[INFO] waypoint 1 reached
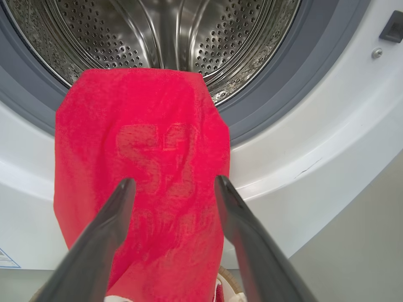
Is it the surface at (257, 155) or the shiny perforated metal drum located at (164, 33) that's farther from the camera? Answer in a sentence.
Between the surface at (257, 155) and the shiny perforated metal drum located at (164, 33), the one lying at greater depth is the shiny perforated metal drum located at (164, 33).
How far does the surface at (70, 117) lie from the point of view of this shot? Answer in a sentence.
The image puts the surface at (70, 117) at a depth of 17 cm.
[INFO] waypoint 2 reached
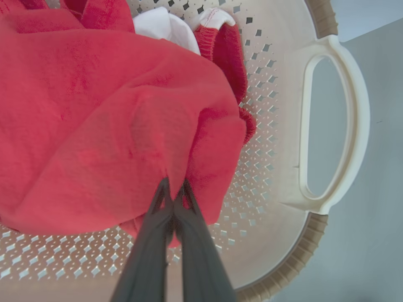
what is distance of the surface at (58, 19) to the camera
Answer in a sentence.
Measured from the camera, the surface at (58, 19) is 12 cm away.
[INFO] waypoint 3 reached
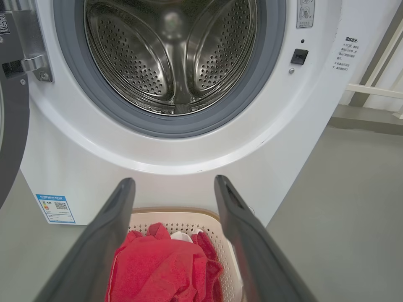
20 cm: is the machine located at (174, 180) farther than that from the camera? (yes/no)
yes
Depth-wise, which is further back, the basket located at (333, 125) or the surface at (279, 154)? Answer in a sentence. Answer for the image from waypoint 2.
Of the basket located at (333, 125) and the surface at (279, 154), the one sitting further away is the basket located at (333, 125).
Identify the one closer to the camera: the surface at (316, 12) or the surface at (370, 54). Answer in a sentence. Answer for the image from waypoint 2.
Depth-wise, of the surface at (316, 12) and the surface at (370, 54), the nearer is the surface at (316, 12).
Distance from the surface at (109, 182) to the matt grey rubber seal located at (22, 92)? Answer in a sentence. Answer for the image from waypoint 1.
Taking depth into account, the matt grey rubber seal located at (22, 92) and the surface at (109, 182) are 11 cm apart.
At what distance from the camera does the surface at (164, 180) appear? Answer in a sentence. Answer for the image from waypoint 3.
The surface at (164, 180) has a depth from the camera of 41 cm.
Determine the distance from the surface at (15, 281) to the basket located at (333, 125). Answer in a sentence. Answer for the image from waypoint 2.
The distance of the surface at (15, 281) from the basket located at (333, 125) is about 40 cm.
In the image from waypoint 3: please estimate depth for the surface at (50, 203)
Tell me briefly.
The depth of the surface at (50, 203) is 41 cm.
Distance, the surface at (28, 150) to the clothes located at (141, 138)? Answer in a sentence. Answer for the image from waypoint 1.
A string stretched from the surface at (28, 150) to the clothes located at (141, 138) would measure 11 cm.
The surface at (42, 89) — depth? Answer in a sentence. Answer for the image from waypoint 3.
From where the picture was taken, the surface at (42, 89) is about 28 cm away.
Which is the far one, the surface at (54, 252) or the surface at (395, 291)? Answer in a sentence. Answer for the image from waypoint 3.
Between the surface at (54, 252) and the surface at (395, 291), the object deeper in the scene is the surface at (395, 291).
